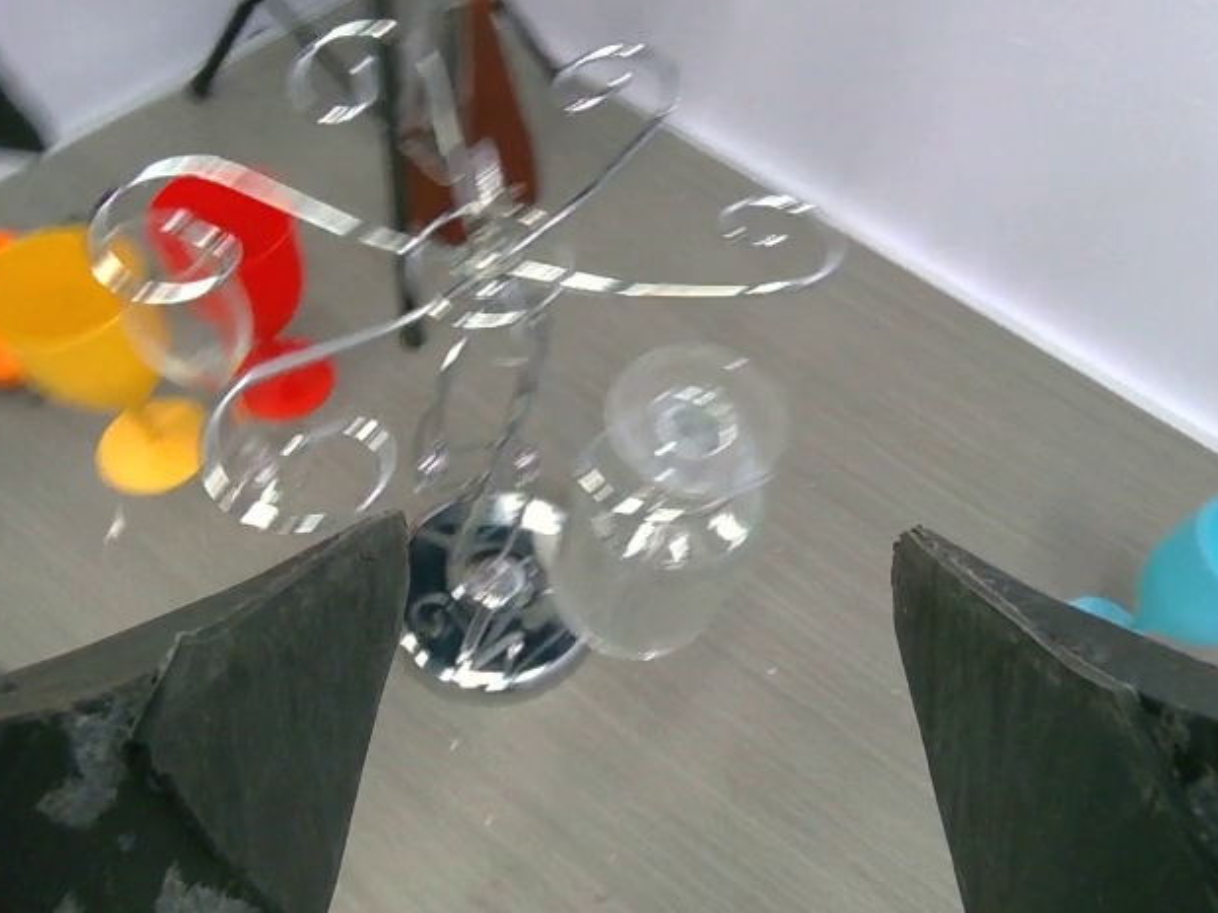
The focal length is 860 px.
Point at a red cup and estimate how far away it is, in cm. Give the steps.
Pixel: (263, 227)
Opposite edges: (194, 178), (296, 308)
Size in pixels = sqrt((296 - 194)^2 + (308 - 178)^2) = 165 px
True size ≈ 9.7 cm
Depth = focal length * true size / size in pixels = 860 * 9.7 / 165 = 50.6 cm
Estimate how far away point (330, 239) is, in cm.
71.3
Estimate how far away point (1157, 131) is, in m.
0.630
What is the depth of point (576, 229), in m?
0.764
